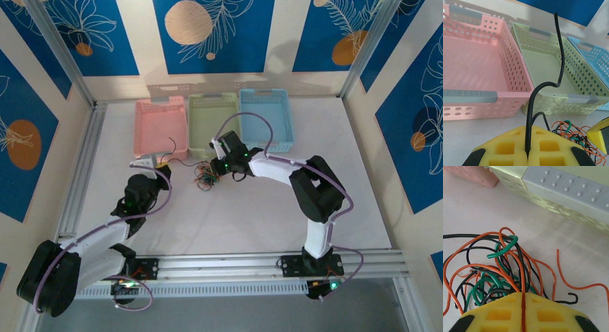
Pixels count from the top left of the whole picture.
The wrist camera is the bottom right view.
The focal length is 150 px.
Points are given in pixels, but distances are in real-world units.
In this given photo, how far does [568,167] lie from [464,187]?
0.422 feet

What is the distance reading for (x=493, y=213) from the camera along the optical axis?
0.561ft

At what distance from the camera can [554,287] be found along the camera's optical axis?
0.462 ft

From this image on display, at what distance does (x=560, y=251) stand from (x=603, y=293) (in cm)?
5.2

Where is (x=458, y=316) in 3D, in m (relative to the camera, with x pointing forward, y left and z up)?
(0.163, 0.075, -0.076)

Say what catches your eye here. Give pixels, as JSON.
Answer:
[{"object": "orange cable", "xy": [523, 286]}]

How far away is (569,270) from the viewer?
0.140 metres

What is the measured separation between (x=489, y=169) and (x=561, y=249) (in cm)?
10.9

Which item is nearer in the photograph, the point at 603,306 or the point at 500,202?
the point at 603,306

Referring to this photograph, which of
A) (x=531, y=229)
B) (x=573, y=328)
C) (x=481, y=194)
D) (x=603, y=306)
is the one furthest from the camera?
(x=481, y=194)

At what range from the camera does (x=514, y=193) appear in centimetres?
16.1

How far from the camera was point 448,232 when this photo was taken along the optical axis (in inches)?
7.24

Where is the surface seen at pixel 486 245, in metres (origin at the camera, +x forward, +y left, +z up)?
(0.167, 0.044, 0.004)

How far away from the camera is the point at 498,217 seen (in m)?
0.168

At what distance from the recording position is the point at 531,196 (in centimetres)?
13.5

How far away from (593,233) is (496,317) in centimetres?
11.3

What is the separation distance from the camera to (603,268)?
133 mm

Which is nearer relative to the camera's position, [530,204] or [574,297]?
[574,297]
